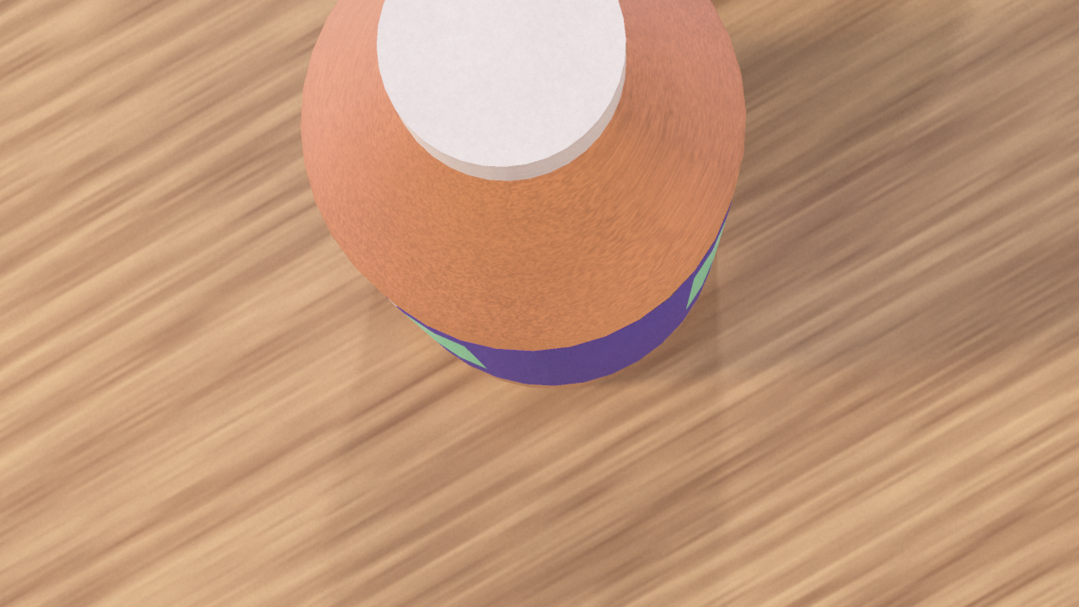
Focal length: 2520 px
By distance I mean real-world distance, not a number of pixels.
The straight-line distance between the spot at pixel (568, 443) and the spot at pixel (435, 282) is 15 centimeters.
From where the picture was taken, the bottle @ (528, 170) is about 31 centimeters away.
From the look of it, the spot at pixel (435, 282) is 35 centimeters from the camera.
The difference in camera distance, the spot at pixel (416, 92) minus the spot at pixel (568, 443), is -19 centimeters.
